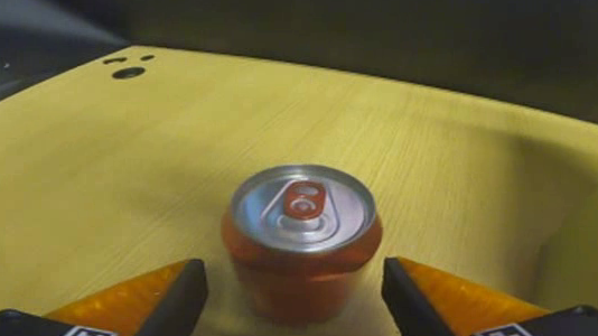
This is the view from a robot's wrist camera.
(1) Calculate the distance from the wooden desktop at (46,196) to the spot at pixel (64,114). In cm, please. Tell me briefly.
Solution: Around 18.8 cm.
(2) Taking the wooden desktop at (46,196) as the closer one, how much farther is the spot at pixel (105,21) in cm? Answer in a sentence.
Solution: That's about 27.8 cm.
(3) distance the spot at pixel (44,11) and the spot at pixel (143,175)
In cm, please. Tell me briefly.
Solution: Straight line: 55.0 cm.
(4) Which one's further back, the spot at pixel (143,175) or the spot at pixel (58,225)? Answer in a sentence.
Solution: That would be the spot at pixel (143,175).
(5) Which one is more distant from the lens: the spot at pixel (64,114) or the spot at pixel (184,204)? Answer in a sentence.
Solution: It would be the spot at pixel (64,114).
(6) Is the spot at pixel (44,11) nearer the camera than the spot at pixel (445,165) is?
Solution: No
